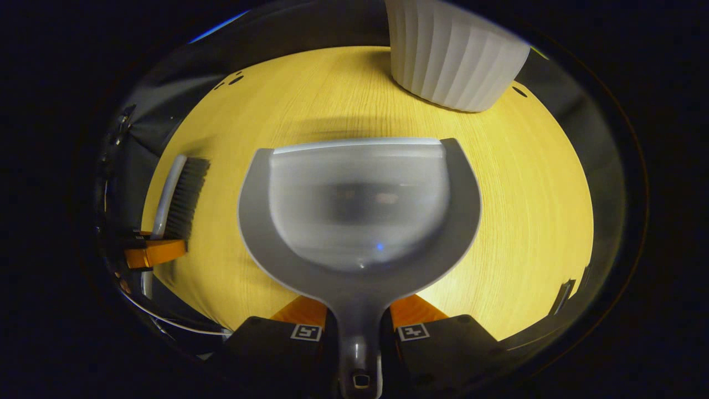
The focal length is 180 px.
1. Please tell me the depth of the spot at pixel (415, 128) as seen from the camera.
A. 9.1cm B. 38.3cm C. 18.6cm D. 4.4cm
C.
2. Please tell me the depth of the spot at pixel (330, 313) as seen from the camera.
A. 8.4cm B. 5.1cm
A.
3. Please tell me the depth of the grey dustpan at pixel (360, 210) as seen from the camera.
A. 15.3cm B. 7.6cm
A.
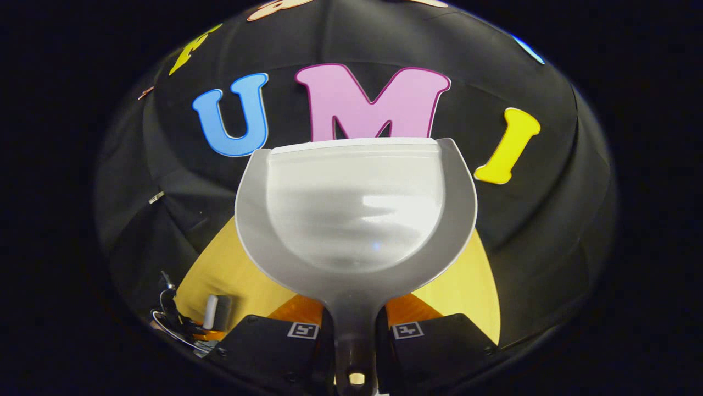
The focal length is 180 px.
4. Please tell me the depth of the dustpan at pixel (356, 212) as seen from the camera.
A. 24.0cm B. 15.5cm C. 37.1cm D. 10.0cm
B.
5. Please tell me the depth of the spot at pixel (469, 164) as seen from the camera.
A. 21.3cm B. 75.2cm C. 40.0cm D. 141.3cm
C.
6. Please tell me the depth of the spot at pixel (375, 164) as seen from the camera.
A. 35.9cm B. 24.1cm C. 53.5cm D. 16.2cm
D.
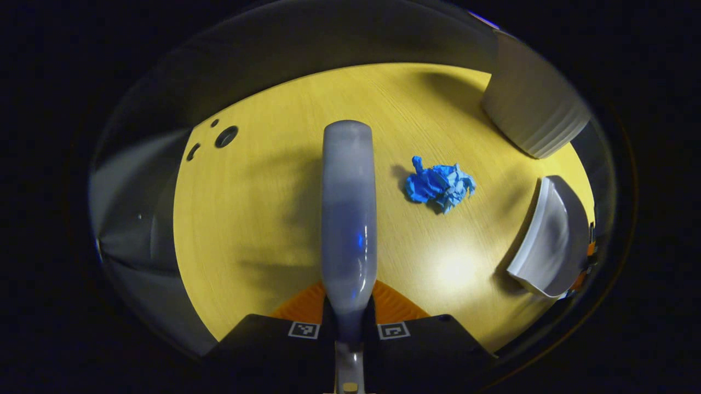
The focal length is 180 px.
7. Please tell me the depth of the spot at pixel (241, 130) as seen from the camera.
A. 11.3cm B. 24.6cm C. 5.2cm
B.
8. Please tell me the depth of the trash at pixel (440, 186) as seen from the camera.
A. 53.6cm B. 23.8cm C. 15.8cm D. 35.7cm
C.
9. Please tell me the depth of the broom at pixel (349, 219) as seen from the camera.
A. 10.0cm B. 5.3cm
A.
